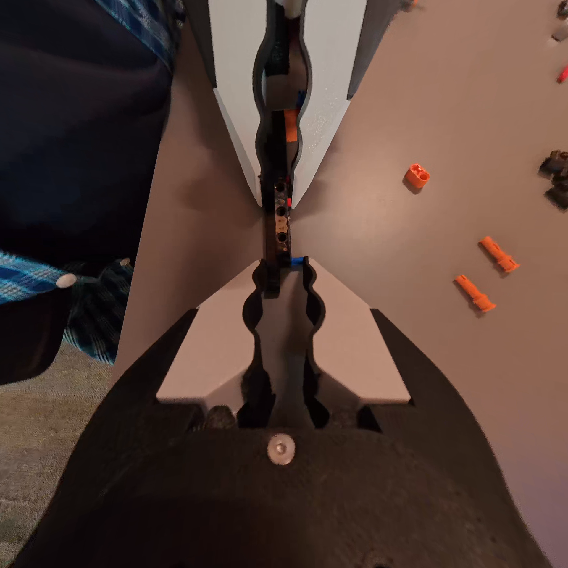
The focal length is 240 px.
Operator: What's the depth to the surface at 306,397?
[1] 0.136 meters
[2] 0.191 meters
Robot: [1] 0.136 meters
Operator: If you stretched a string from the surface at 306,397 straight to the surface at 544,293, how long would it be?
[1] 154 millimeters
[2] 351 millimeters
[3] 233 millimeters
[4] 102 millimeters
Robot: [1] 154 millimeters
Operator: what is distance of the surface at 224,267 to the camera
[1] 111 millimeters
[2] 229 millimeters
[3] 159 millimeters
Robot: [3] 159 millimeters
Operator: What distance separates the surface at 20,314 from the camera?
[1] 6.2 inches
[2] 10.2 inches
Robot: [1] 6.2 inches
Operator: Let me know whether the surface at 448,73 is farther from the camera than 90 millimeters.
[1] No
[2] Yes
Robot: [2] Yes
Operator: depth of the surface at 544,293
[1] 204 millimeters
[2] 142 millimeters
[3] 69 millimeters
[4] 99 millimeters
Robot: [2] 142 millimeters
